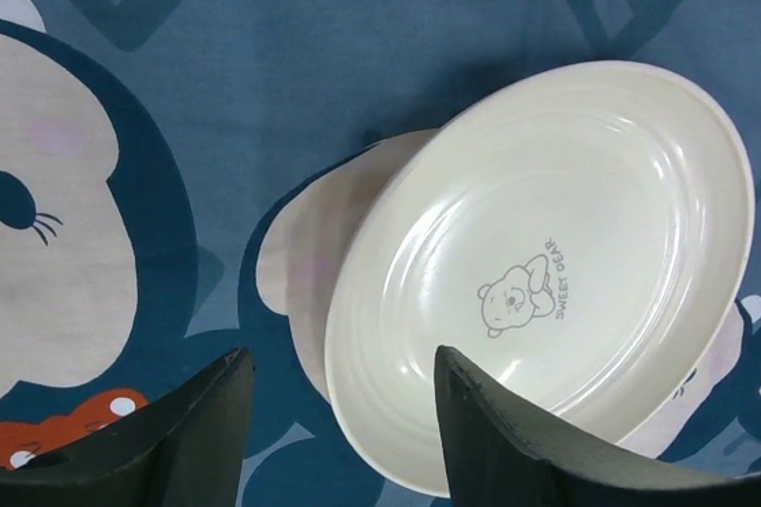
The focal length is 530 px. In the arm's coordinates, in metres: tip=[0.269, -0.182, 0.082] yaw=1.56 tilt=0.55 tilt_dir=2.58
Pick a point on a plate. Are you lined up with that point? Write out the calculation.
Plate: at (563, 236)
Where the gripper would land: (292, 279)
Gap right in the image ~ 0.120 m
Gap up in the image ~ 0.005 m
Image right, in the arm's axes = (cos(yaw), sin(yaw)) = (cos(1.56), sin(1.56)) = (0.011, 1.000)
Image up, in the arm's axes = (-sin(yaw), cos(yaw)) = (-1.000, 0.011)
Move = gap right * image right + gap up * image up = 0.120 * (0.011, 1.000) + 0.005 * (-1.000, 0.011) = (-0.004, 0.120) m
Goal = tip + move = (0.269, -0.182) + (-0.004, 0.120) = (0.265, -0.062) m
Length of the move = sqrt((-0.004)**2 + 0.120**2) = 0.120 m
Lined up (within 0.02 m)? 0.120 >= 0.02, so no
